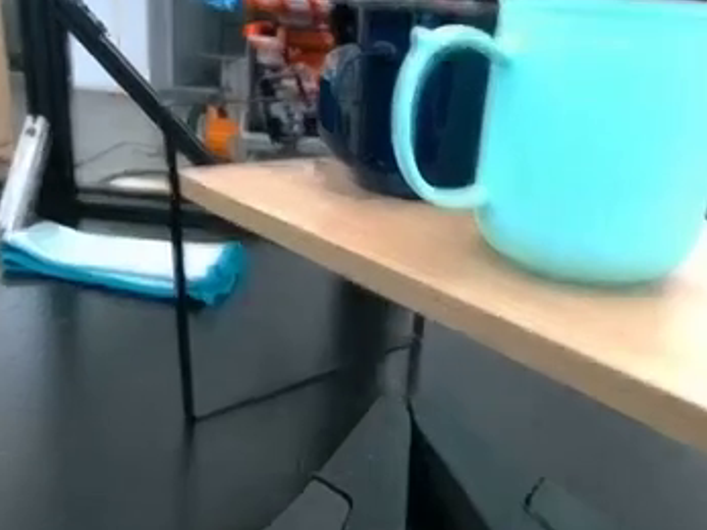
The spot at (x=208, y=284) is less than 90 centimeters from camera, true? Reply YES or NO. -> YES
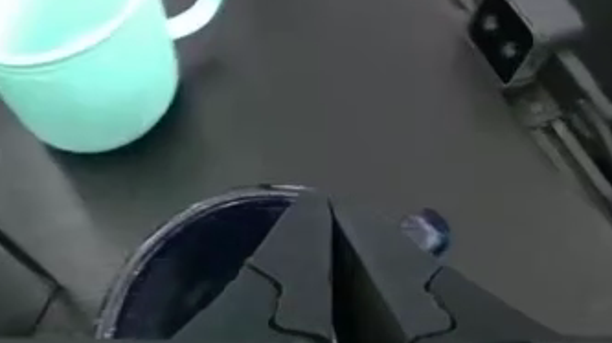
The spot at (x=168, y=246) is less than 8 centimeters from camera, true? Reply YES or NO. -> NO
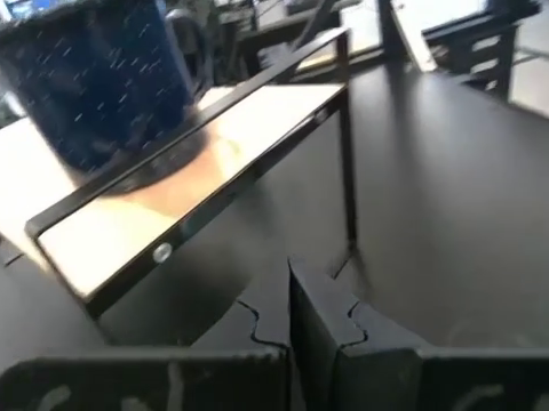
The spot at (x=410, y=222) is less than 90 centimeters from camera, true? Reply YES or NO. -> YES
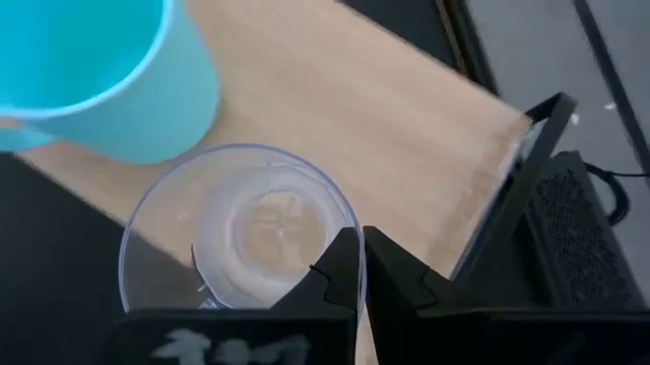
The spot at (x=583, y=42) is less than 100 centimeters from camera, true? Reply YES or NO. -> NO
